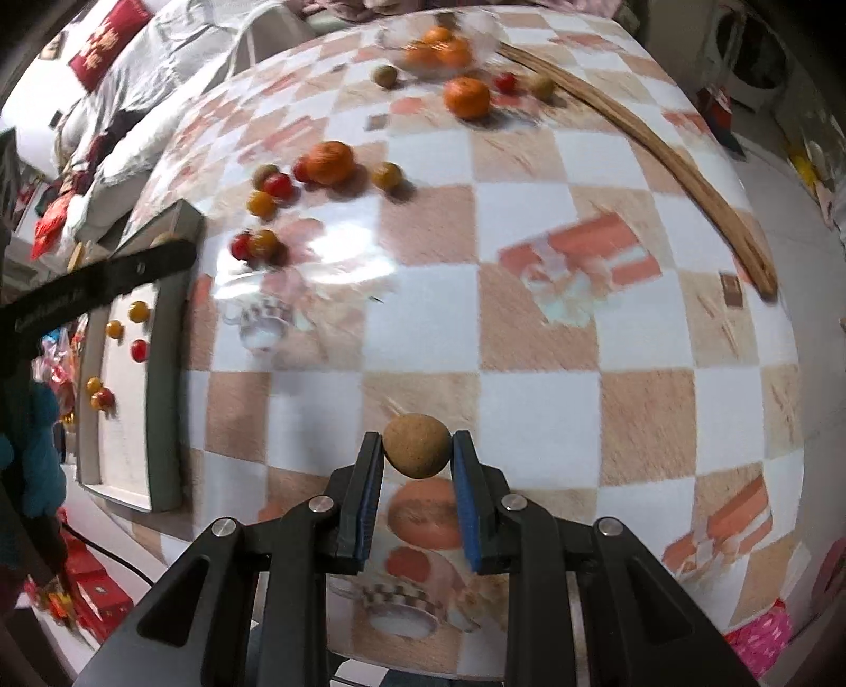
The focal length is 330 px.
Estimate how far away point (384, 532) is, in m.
0.16
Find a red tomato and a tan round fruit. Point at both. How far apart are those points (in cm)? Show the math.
Red tomato: at (506, 89), depth ~ 20.3 cm
Tan round fruit: at (415, 442), depth ~ 11.0 cm
Offset in the image plane ~ 27.9 cm
Depth offset = 20.3 - 11.0 = 9.3 cm
Distance = sqrt(offset in the image plane**2 + depth offset**2) = sqrt(27.9**2 + 9.3**2) = 29.4 cm
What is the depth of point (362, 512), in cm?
7.4
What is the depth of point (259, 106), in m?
0.30
